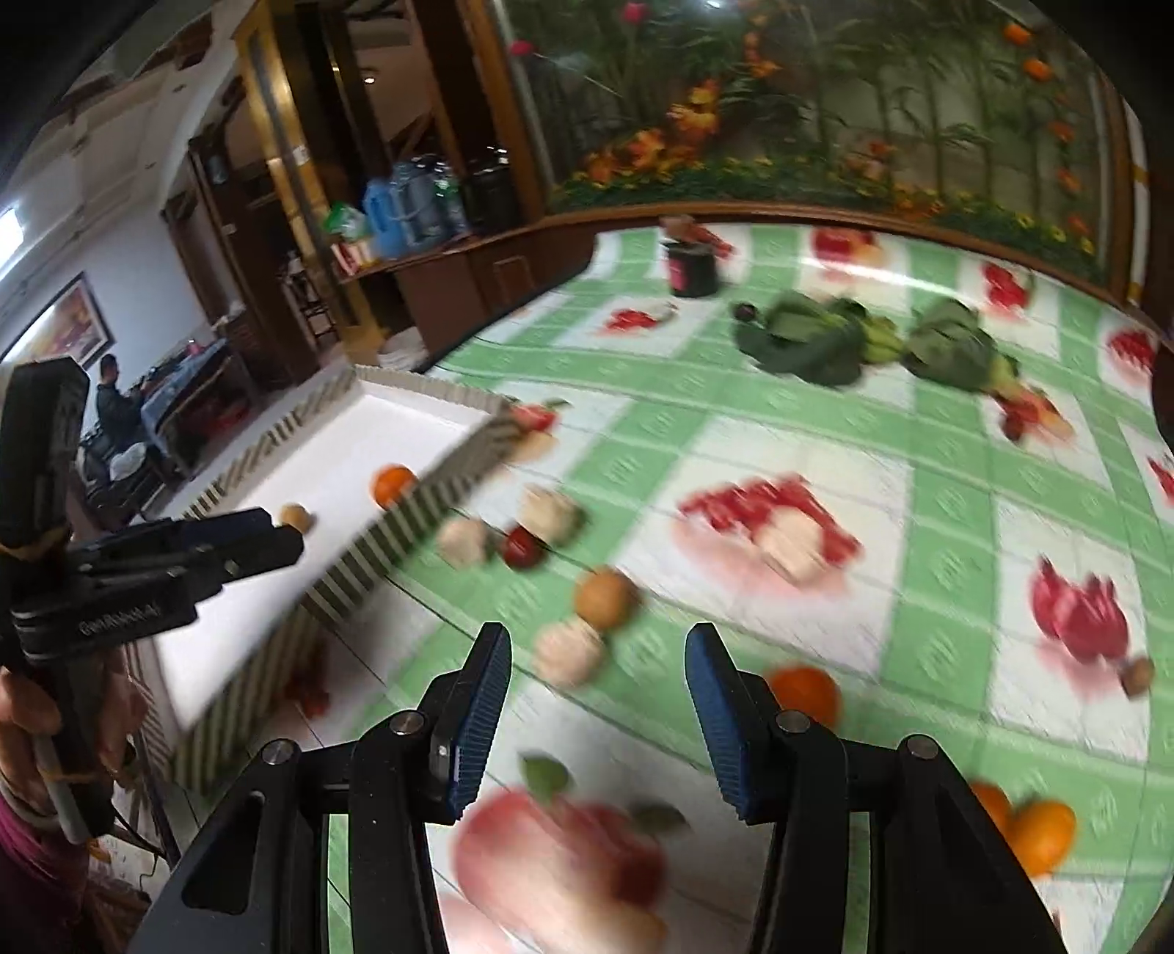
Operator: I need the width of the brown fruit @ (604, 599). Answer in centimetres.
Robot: 2.7cm.
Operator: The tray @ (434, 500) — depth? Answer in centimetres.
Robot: 26.3cm.
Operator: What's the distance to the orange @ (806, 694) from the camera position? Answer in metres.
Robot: 0.134m.
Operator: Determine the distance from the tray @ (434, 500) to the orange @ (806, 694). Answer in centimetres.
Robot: 22.4cm.
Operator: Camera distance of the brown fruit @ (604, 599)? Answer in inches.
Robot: 7.4in.
